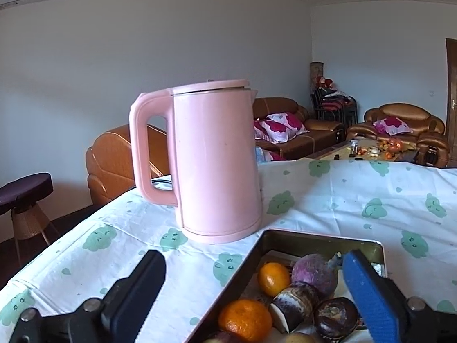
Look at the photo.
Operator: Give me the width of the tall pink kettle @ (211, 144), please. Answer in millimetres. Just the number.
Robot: 175
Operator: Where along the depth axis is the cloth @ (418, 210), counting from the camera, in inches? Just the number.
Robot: 15.7
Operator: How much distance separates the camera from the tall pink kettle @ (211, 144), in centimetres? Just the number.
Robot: 32.1
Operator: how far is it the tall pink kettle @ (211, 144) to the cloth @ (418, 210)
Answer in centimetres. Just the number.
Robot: 39.1
